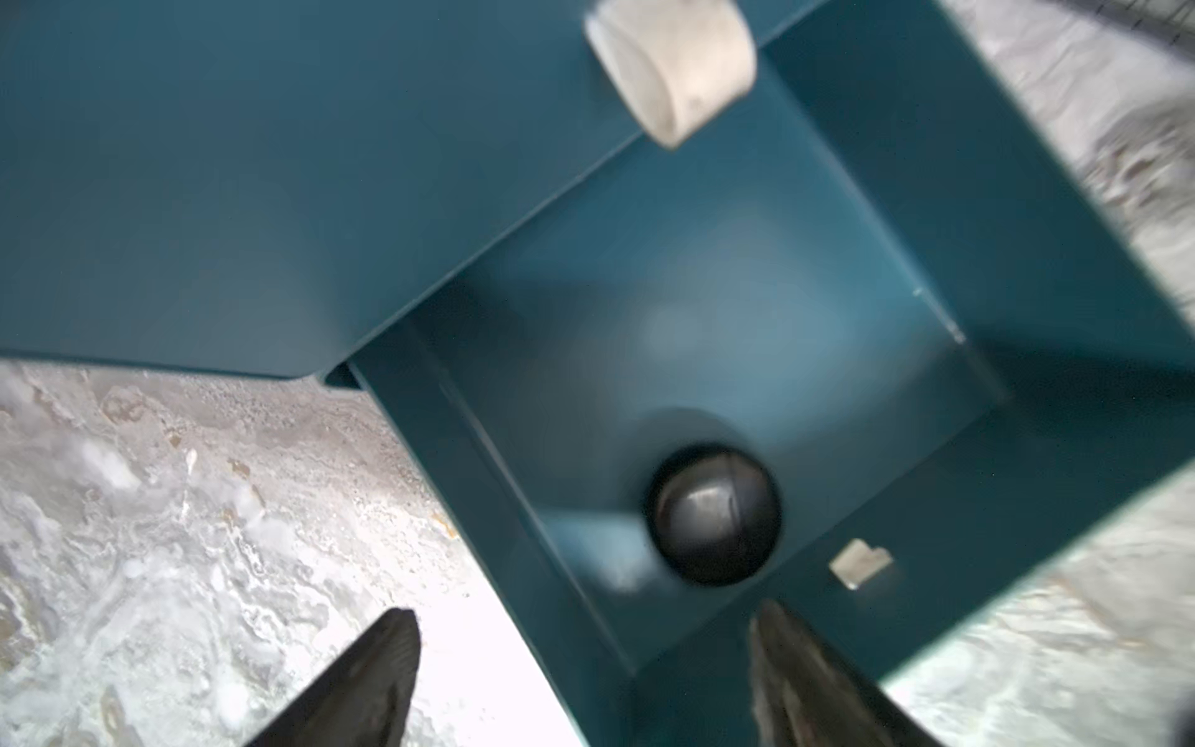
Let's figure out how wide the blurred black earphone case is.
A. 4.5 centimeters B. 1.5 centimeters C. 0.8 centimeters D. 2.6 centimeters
A. 4.5 centimeters

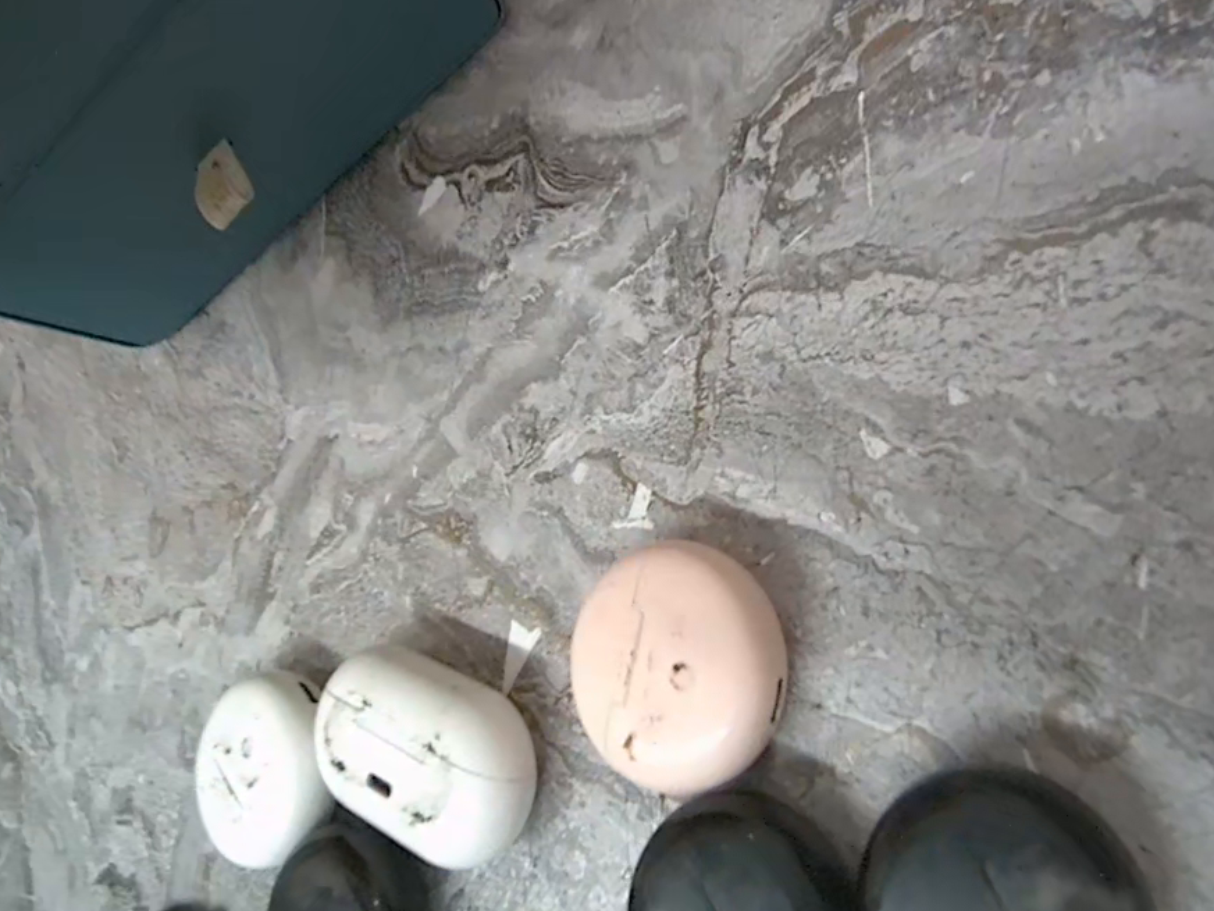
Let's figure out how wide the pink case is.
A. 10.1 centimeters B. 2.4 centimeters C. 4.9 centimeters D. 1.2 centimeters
C. 4.9 centimeters

